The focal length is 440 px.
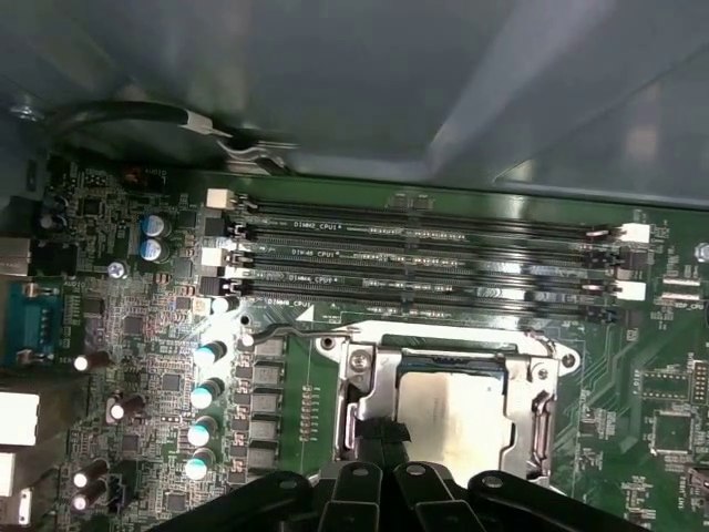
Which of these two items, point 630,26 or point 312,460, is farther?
point 312,460

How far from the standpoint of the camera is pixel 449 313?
0.170 meters

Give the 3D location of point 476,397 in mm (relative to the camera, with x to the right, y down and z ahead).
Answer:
(46, 46, 163)

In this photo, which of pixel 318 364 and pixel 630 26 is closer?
pixel 630 26

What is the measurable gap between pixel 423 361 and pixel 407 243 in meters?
0.046

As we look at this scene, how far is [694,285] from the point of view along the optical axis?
6.83 inches

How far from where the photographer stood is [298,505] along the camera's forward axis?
0.101 m

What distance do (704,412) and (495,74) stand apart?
0.173 meters

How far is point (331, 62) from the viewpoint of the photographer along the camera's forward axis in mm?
87

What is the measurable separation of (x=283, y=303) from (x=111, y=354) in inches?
2.73

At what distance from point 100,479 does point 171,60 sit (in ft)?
0.499

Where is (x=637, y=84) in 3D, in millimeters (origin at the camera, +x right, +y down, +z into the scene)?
(52, -34, 80)

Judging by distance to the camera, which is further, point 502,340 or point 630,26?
point 502,340

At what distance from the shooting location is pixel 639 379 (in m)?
0.173

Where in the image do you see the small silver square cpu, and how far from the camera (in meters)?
(450,417), 0.163 meters

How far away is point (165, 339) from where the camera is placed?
169 millimetres

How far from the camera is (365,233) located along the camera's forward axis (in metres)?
0.169

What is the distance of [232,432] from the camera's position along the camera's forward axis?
0.556 feet
